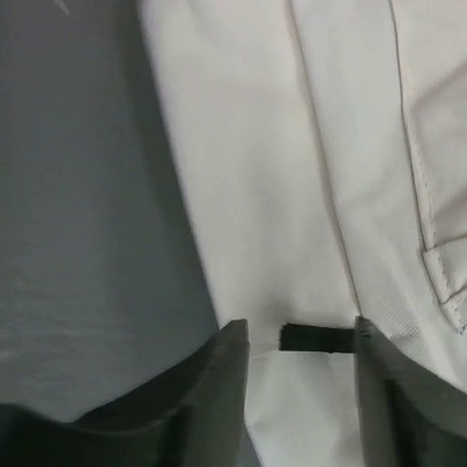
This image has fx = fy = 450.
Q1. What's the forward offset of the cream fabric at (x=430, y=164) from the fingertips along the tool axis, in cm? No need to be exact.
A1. 5 centimetres

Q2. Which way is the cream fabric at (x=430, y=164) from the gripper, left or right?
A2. right

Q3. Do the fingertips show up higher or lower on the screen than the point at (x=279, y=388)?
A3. higher

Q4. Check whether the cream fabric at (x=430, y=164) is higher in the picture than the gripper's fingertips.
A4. yes

